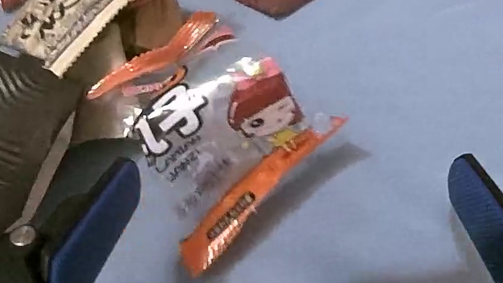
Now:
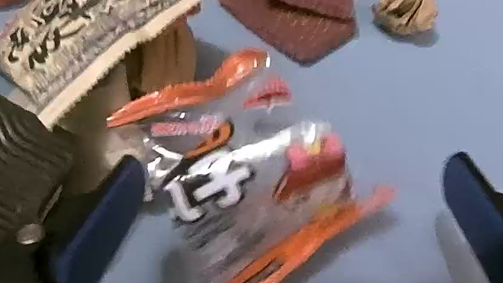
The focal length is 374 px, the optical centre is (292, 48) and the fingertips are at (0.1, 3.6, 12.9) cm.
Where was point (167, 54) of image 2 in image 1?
[156, 17]
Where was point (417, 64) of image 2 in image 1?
[385, 9]
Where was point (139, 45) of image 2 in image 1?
[130, 3]
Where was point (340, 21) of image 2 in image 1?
out of view
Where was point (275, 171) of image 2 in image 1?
[225, 95]
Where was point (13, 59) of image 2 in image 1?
[25, 37]
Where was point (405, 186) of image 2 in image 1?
[369, 117]
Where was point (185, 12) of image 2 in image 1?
out of view
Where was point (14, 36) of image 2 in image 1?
[25, 20]
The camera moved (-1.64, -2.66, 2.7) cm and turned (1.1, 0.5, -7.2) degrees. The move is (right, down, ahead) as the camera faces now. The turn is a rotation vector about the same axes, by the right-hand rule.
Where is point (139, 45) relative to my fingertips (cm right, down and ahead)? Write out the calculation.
Match in image 1: (130, 3)
Lens distortion: too large to triangulate
Estimated depth ≈ 15.6 cm
Right of the camera ≈ -6.8 cm
Down from the camera ≈ -0.1 cm
Offset = (right, down, depth) - fingertips = (-6.8, -0.1, 15.6) - (0.1, 3.6, 12.9) = (-6.9, -3.7, 2.7) cm
Would closing now pinch that exact spot? no
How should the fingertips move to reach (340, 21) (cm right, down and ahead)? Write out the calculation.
Match in image 1: out of view, so can't triangulate
Estimated depth ≈ 24.1 cm
Right of the camera = (x - centre x) · depth / focal length = (340 - 292) · 24.1 / 374 = 3.1 cm
Down from the camera = (y - centre y) · depth / focal length = (21 - 48) · 24.1 / 374 = -1.7 cm
Offset = (right, down, depth) - fingertips = (3.1, -1.7, 24.1) - (0.1, 3.6, 12.9) = (3.0, -5.3, 11.2) cm
Would closing now pinch that exact spot? no
